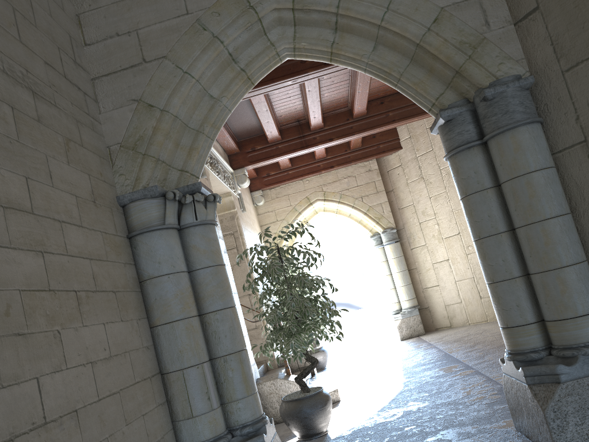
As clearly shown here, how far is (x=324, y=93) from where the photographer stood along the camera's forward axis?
616 cm

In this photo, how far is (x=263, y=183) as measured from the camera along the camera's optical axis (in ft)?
27.4

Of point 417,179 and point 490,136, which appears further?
point 417,179

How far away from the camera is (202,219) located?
8.85ft

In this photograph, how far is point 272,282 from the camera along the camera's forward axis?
3.87 m

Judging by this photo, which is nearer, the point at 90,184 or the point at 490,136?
the point at 90,184

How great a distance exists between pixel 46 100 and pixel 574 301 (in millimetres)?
2464

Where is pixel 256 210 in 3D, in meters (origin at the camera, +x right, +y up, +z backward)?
(-0.62, 0.56, -8.45)

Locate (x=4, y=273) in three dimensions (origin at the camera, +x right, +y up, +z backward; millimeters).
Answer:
(-866, -86, -1521)

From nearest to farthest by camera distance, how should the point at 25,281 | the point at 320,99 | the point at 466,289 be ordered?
the point at 25,281 → the point at 320,99 → the point at 466,289

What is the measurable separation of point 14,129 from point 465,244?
6.80 m

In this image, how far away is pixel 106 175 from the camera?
2514mm

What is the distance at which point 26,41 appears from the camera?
2066 millimetres

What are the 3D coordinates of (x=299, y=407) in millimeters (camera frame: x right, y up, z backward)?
(39, -1173, -3681)

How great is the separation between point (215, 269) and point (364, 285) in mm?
7593

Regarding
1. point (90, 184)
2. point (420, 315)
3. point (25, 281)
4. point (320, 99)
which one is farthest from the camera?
point (420, 315)

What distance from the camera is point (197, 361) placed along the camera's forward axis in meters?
2.48

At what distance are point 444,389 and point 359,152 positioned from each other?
16.0 feet

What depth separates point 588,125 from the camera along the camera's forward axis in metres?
2.33

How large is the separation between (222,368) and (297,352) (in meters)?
1.19

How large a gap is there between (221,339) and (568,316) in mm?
1663

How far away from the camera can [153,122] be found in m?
2.61

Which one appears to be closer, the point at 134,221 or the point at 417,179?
the point at 134,221
